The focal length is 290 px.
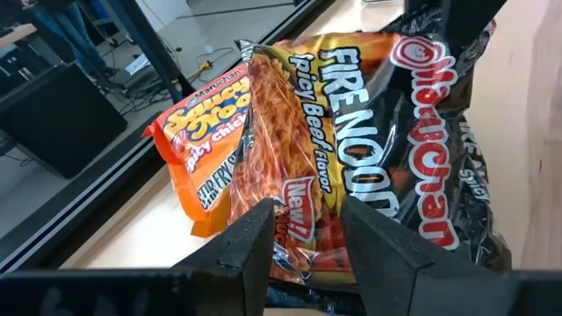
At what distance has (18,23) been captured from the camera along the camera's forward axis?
6.109 ft

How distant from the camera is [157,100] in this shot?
7.575 ft

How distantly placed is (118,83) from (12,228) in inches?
56.71

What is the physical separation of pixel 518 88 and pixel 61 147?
2.350 metres

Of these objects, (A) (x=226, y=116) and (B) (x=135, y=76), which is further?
(B) (x=135, y=76)

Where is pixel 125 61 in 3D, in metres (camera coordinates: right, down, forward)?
(-1.632, -1.025, 2.906)

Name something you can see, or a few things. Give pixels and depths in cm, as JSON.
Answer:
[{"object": "dark Fire Noodle packet", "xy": [385, 150], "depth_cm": 10.3}]

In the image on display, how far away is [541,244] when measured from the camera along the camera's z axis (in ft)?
0.353

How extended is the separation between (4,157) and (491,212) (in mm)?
3654

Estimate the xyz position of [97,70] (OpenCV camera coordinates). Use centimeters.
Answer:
(-184.4, -89.2, 279.7)

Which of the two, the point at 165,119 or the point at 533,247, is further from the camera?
the point at 165,119

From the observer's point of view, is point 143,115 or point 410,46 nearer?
point 410,46

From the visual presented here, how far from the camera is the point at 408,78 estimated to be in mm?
113

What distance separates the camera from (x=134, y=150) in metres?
0.233

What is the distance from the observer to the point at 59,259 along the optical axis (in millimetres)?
191

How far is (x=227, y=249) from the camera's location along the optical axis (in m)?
0.067

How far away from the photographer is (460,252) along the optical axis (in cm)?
9.1

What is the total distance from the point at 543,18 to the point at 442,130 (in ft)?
0.555
